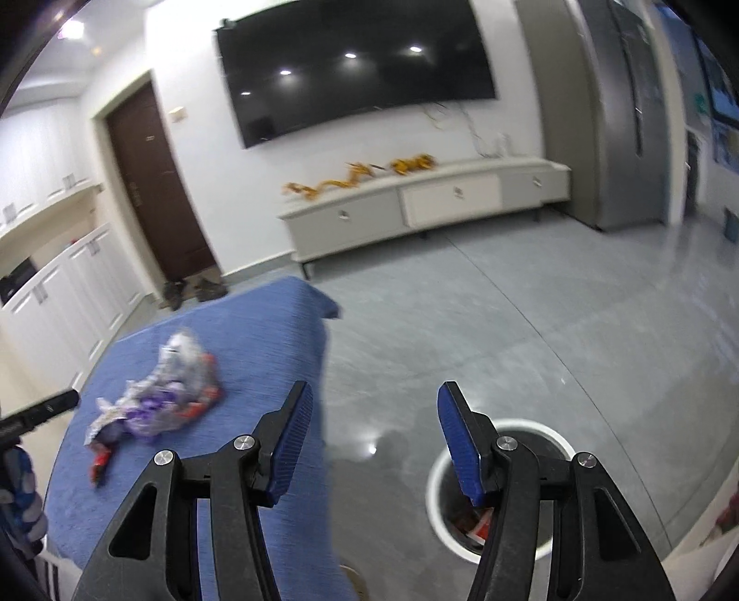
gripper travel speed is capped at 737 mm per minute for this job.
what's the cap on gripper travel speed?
it's capped at 737 mm per minute.
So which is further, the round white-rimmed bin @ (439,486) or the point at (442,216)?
point at (442,216)
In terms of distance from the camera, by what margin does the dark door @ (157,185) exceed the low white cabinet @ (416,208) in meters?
0.36
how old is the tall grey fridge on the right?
i can't tell how old it is from a photo.
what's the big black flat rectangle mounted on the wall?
a large tv
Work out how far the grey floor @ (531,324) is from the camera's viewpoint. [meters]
0.92
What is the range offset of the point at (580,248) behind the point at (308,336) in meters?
0.81
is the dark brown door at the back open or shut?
the dark brown door looks shut.
